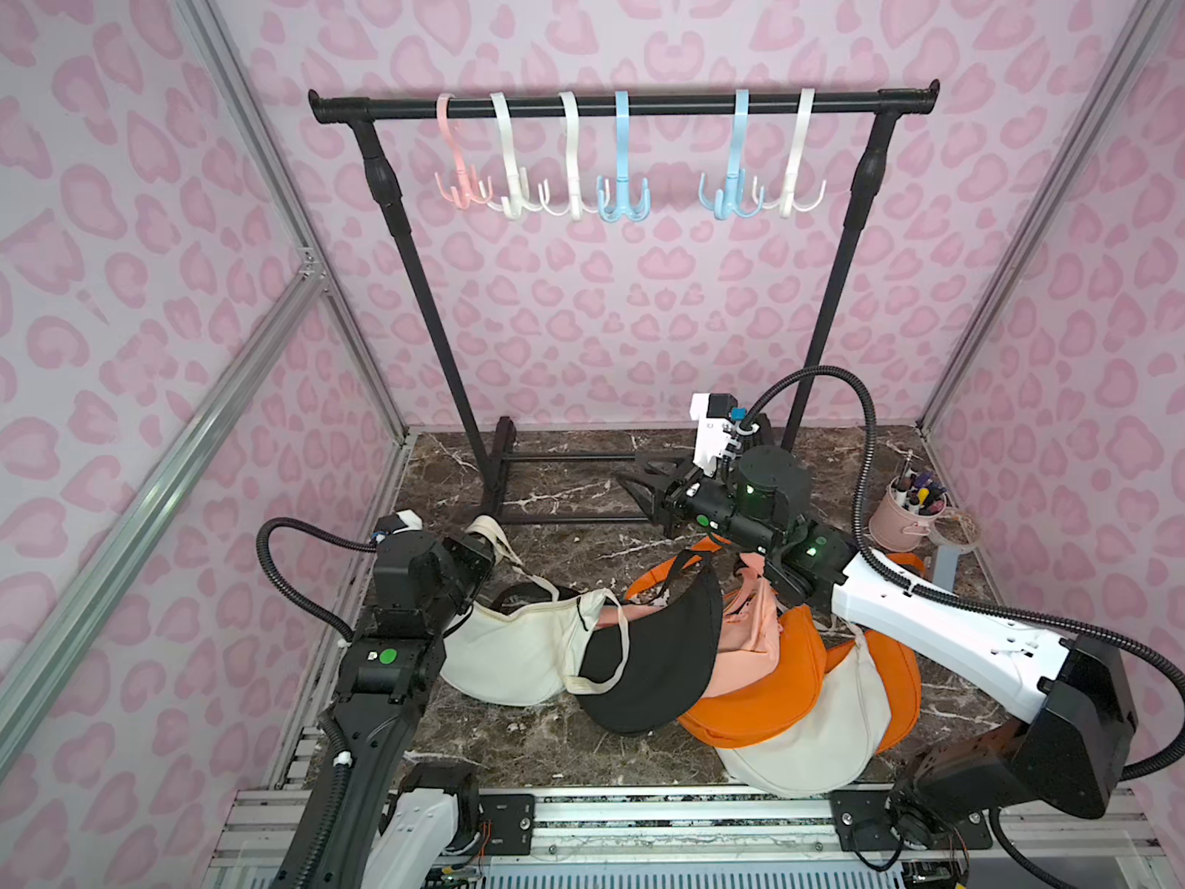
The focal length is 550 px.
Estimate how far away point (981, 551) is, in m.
1.07
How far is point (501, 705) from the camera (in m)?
0.85
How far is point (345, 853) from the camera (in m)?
0.42
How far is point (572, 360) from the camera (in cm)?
113.9
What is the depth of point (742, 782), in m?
0.78
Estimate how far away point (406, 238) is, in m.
0.70
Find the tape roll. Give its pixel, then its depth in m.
(958, 528), 1.059 m
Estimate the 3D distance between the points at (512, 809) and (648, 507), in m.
0.47
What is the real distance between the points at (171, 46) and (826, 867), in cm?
131.4
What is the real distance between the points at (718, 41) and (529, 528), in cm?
82.2
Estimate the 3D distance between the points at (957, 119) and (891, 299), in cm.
29.9
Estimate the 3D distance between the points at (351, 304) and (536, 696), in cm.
77.2
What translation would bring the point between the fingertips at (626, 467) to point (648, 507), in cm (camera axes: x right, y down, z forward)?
2.6, 4.8, -2.9
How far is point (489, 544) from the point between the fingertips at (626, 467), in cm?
21.4
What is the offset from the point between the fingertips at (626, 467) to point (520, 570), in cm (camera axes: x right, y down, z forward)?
-14.8, 14.1, 6.8
